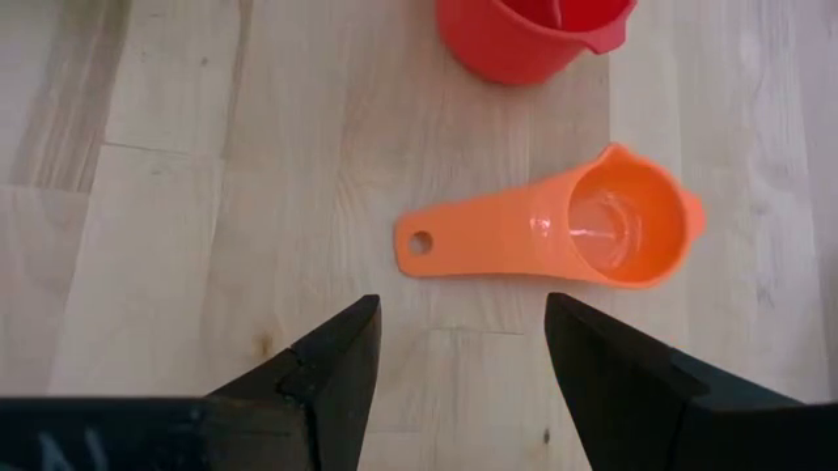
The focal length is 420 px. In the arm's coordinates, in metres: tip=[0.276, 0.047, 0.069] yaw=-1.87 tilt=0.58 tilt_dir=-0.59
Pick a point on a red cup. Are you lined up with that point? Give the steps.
Red cup: pixel (519, 38)
Spot straight below the gripper: (412, 312)
Error right in the picture ≈ 0.035 m
Error up in the picture ≈ 0.109 m
Picture right, in the arm's axes = (cos(yaw), sin(yaw)) = (cos(-1.87), sin(-1.87)) = (-0.295, -0.956)
Picture up, in the arm's axes = (-sin(yaw), cos(yaw)) = (0.956, -0.295)
Move = error right * picture right + error up * picture up = 0.035 * (-0.295, -0.956) + 0.109 * (0.956, -0.295) = (0.094, -0.066) m
Target = tip + move = (0.276, 0.047) + (0.094, -0.066) = (0.370, -0.019) m
Length of the move = sqrt(0.094^2 + (-0.066)^2) = 0.115 m
Lined up (within 0.02 m)? 0.115 >= 0.02, so no
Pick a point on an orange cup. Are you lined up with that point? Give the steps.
Orange cup: pixel (600, 224)
Spot straight below the gripper: (412, 312)
Error right in the picture ≈ 0.092 m
Error up in the picture ≈ 0.043 m
Picture right, in the arm's axes = (cos(yaw), sin(yaw)) = (cos(-1.87), sin(-1.87)) = (-0.295, -0.956)
Picture up, in the arm's axes = (-sin(yaw), cos(yaw)) = (0.956, -0.295)
Move = error right * picture right + error up * picture up = 0.092 * (-0.295, -0.956) + 0.043 * (0.956, -0.295) = (0.014, -0.101) m
Target = tip + move = (0.276, 0.047) + (0.014, -0.101) = (0.290, -0.054) m
Length of the move = sqrt(0.014^2 + (-0.101)^2) = 0.102 m
Lined up (within 0.02 m)? 0.102 >= 0.02, so no
